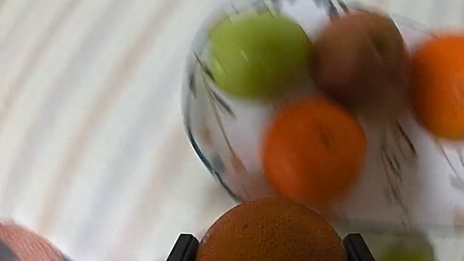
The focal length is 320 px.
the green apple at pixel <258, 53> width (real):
5.8 centimetres.
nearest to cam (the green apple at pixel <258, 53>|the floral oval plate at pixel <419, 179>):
The green apple.
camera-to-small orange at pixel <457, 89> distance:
18.1 centimetres.
